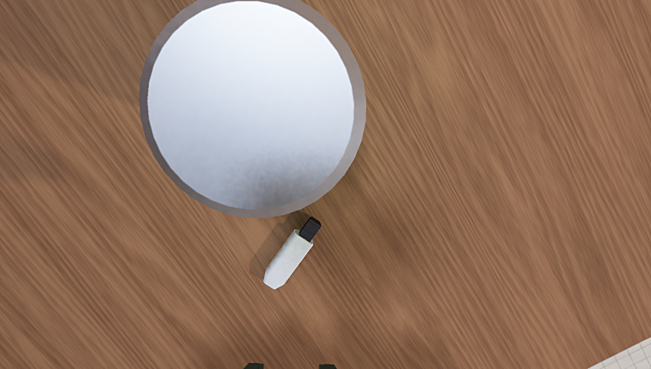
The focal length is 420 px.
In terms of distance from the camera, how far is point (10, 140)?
24.1 cm

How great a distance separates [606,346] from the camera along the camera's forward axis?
0.282 metres

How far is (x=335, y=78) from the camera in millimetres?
118

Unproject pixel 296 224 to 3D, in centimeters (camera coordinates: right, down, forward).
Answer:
(-1.7, 2.4, 25.7)

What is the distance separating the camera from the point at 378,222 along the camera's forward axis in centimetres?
25.8

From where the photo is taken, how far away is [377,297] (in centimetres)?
27.0

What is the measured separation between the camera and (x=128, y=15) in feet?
0.743

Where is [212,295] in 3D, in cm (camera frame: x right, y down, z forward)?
(-7.1, 7.0, 26.7)

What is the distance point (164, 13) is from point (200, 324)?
186 millimetres

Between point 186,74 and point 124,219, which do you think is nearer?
point 186,74

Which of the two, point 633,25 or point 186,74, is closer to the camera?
point 186,74

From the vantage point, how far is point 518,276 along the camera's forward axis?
0.881ft

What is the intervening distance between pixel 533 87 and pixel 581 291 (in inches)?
5.35

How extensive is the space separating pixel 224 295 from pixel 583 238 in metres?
0.226

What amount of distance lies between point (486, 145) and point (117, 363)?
0.270 meters

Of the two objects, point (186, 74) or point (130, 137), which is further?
point (130, 137)

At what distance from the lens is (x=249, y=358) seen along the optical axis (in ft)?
0.915

